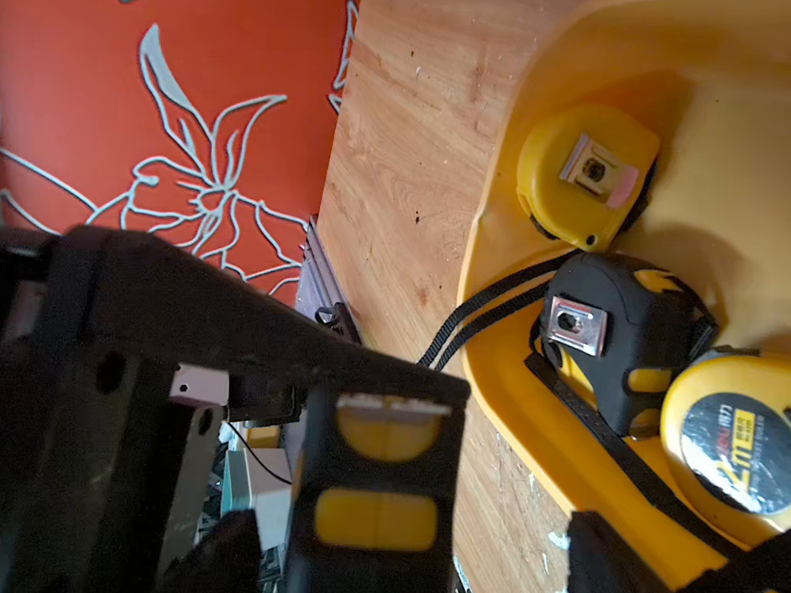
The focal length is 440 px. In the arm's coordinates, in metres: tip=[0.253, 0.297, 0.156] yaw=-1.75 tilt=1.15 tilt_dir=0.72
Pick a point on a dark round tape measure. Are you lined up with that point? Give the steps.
Dark round tape measure: at (742, 448)
Spot straight below the gripper: (423, 539)
Gap right in the image ≈ 0.010 m
Gap up in the image ≈ 0.010 m
Image right, in the arm's axes = (cos(yaw), sin(yaw)) = (cos(-1.75), sin(-1.75)) = (-0.178, -0.984)
Image up, in the arm's axes = (-sin(yaw), cos(yaw)) = (0.984, -0.178)
Move = gap right * image right + gap up * image up = 0.010 * (-0.178, -0.984) + 0.010 * (0.984, -0.178) = (0.008, -0.012) m
Goal = tip + move = (0.253, 0.297) + (0.008, -0.012) = (0.261, 0.285) m
Distance to move = sqrt(0.008^2 + (-0.012)^2) = 0.014 m
Lined up (within 0.02 m)? 0.014 < 0.02, so yes
